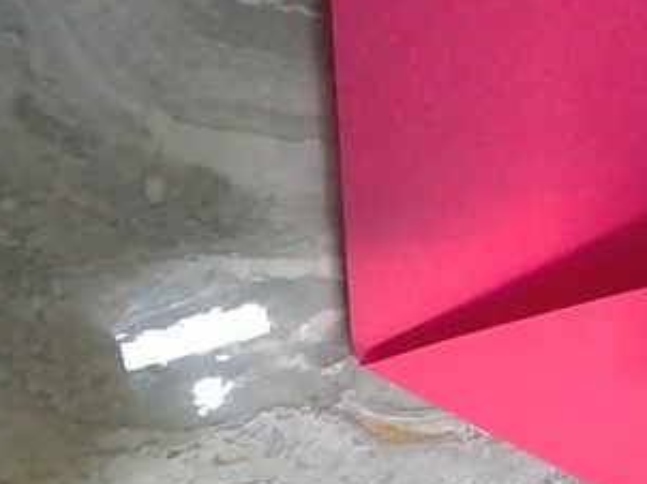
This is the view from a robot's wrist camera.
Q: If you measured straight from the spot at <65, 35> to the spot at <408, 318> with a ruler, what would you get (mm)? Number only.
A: 62
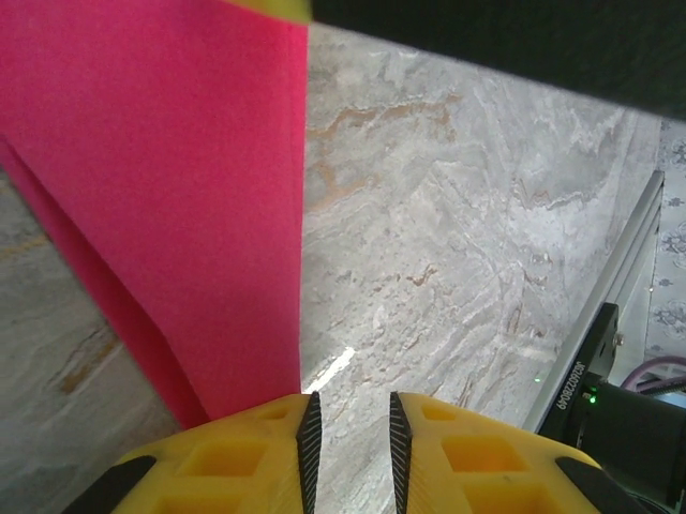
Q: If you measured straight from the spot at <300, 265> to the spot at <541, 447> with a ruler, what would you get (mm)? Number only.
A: 58
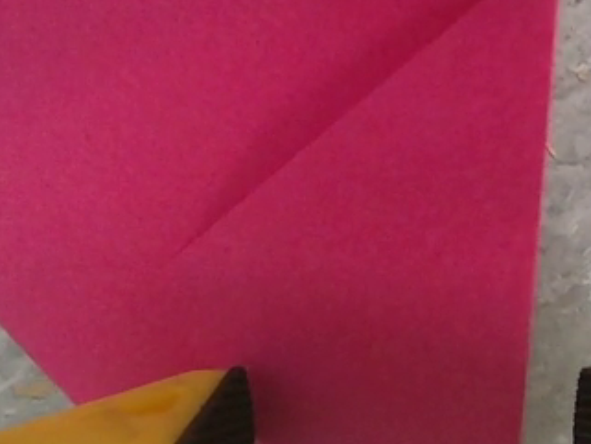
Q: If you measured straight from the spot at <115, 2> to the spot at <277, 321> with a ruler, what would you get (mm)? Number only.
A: 49
